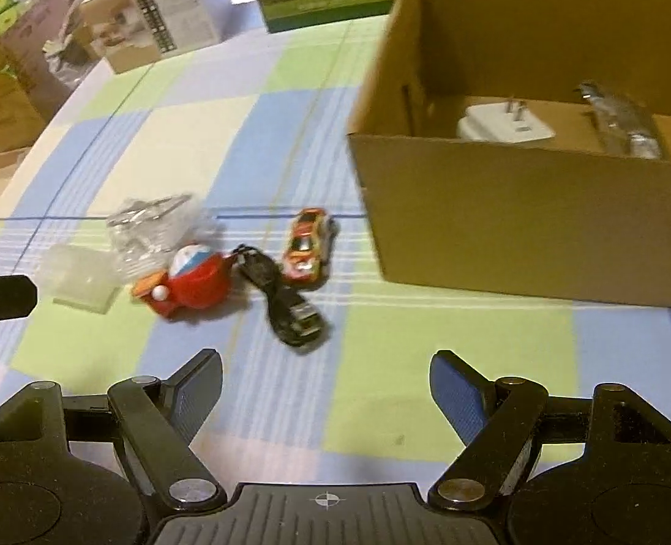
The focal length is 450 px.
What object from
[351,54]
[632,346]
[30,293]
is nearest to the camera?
[30,293]

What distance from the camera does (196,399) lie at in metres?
0.11

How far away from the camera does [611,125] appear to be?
0.939 ft

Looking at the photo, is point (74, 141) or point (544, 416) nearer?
point (544, 416)

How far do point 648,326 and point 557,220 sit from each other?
0.372 ft

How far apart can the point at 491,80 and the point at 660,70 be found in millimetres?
161

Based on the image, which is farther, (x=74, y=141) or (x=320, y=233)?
(x=74, y=141)

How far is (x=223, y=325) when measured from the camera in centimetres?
31.1

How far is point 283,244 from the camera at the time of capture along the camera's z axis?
0.34 metres

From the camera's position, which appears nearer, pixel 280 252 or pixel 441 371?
pixel 441 371

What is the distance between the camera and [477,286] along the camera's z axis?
27.9 centimetres

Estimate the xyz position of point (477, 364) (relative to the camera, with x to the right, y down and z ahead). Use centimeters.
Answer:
(8.4, 5.5, 25.9)

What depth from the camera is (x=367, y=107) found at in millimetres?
215

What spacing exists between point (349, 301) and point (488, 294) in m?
0.09

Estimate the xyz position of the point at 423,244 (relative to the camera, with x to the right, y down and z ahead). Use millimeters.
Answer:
(50, -15, 258)

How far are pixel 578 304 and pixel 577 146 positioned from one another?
5.90 inches

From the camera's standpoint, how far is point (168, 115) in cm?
48.4

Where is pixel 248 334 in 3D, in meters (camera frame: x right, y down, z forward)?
(-0.058, 0.042, 0.304)

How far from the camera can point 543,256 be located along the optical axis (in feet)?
0.77

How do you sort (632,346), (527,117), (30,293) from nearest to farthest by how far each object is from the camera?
1. (30,293)
2. (632,346)
3. (527,117)

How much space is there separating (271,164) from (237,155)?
0.04m

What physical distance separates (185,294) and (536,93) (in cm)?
33.9

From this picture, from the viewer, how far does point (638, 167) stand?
6.41 inches
